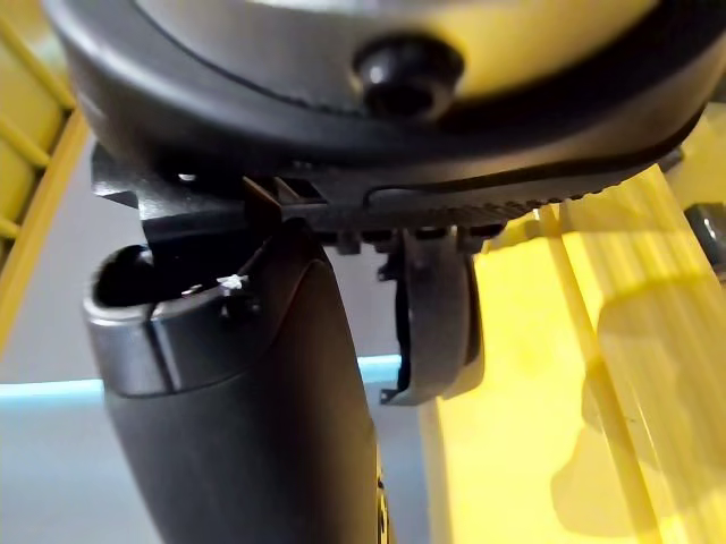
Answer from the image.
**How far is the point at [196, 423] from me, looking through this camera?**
Around 4.8 cm

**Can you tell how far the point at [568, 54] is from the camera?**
Around 5.2 cm

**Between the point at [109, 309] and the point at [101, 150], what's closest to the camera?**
The point at [109, 309]

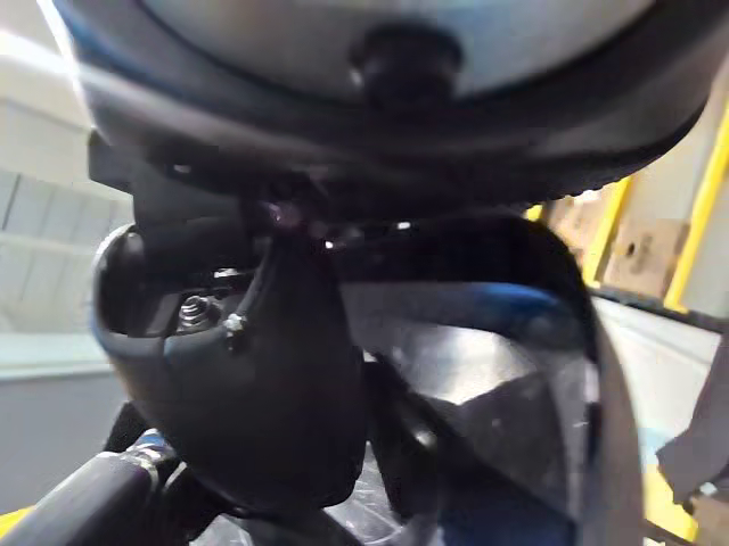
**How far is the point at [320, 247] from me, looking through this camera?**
Around 6.5 cm

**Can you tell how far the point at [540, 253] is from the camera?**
Around 8.8 cm

